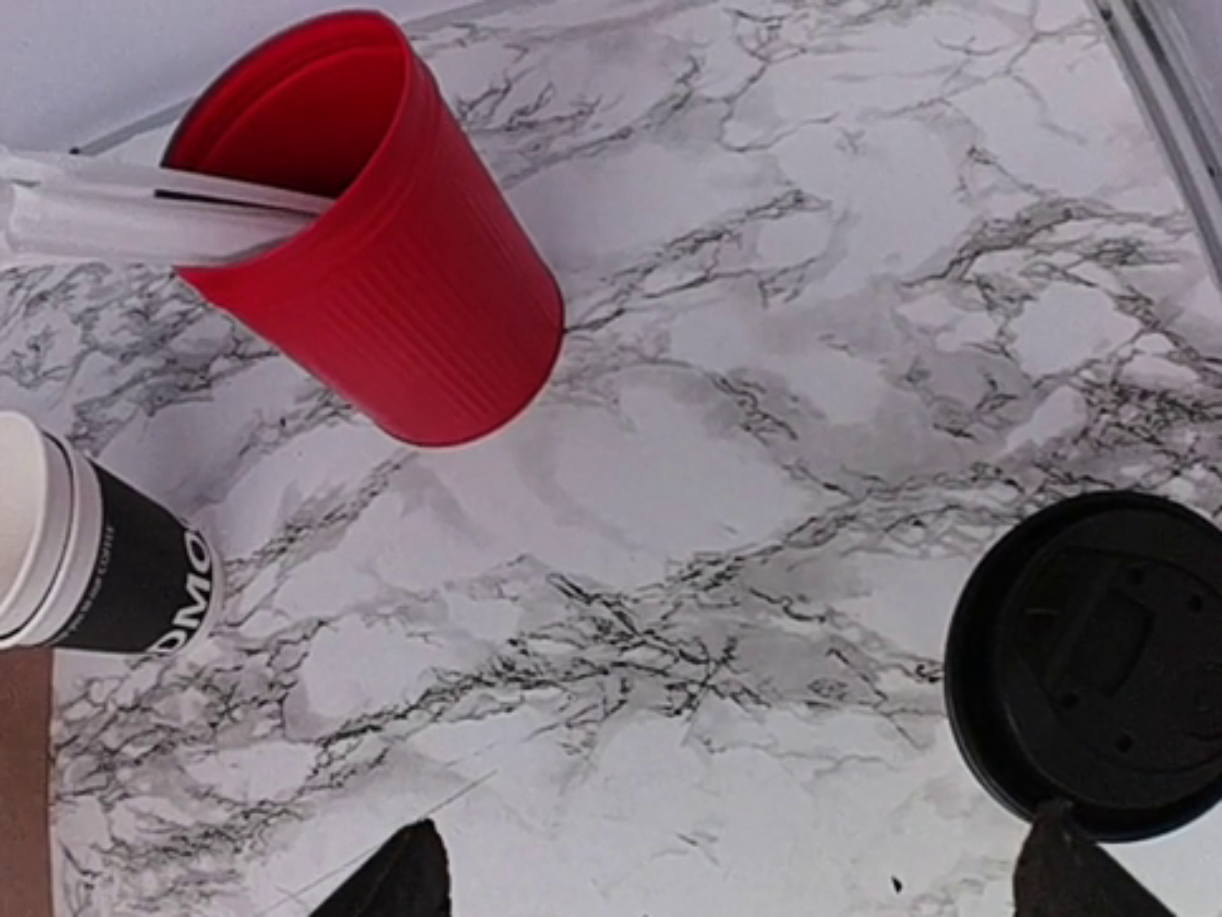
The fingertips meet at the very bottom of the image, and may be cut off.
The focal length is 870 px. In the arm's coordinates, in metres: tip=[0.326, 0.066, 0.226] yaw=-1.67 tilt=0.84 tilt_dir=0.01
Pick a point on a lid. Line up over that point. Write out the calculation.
Lid: at (1112, 642)
Going straight down, the gripper lands at: (806, 800)
Gap right in the picture: about 0.078 m
Gap up in the picture: about 0.036 m
Picture right, in the arm's axes = (cos(yaw), sin(yaw)) = (cos(-1.67), sin(-1.67)) = (-0.099, -0.995)
Picture up, in the arm's axes = (-sin(yaw), cos(yaw)) = (0.995, -0.099)
Move = gap right * picture right + gap up * picture up = 0.078 * (-0.099, -0.995) + 0.036 * (0.995, -0.099) = (0.028, -0.081) m
Goal = tip + move = (0.326, 0.066) + (0.028, -0.081) = (0.354, -0.015) m
Distance to move = sqrt(0.028^2 + (-0.081)^2) = 0.086 m
Lined up already (within 0.02 m)? 0.086 >= 0.02, so no
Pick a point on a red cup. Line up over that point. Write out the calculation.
Red cup: at (417, 299)
Going straight down, the gripper lands at: (806, 800)
Gap right in the picture: about -0.116 m
Gap up in the picture: about 0.158 m
Picture right, in the arm's axes = (cos(yaw), sin(yaw)) = (cos(-1.67), sin(-1.67)) = (-0.099, -0.995)
Picture up, in the arm's axes = (-sin(yaw), cos(yaw)) = (0.995, -0.099)
Move = gap right * picture right + gap up * picture up = -0.116 * (-0.099, -0.995) + 0.158 * (0.995, -0.099) = (0.169, 0.100) m
Goal = tip + move = (0.326, 0.066) + (0.169, 0.100) = (0.495, 0.166) m
Distance to move = sqrt(0.169^2 + 0.100^2) = 0.196 m
Lined up already (within 0.02 m)? 0.196 >= 0.02, so no
